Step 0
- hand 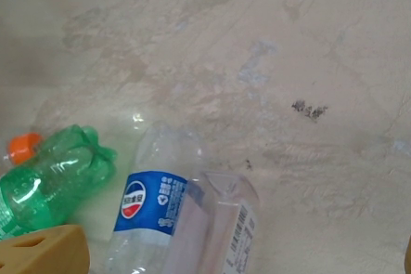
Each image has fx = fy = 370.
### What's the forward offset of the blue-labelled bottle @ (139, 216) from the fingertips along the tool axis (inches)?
Roughly 4.8 inches ahead of the tips.

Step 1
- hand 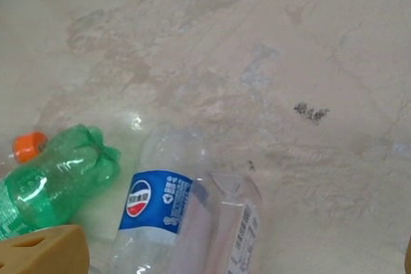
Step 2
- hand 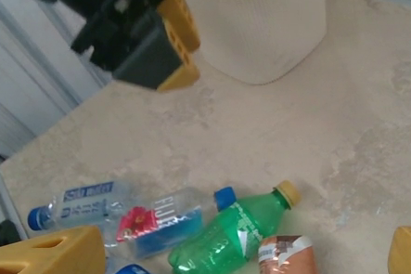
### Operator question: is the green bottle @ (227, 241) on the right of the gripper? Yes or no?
No

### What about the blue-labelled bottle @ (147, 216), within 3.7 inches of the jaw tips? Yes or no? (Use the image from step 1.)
No

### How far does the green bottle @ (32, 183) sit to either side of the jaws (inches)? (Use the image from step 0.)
It comes to 6.5 inches to the left.

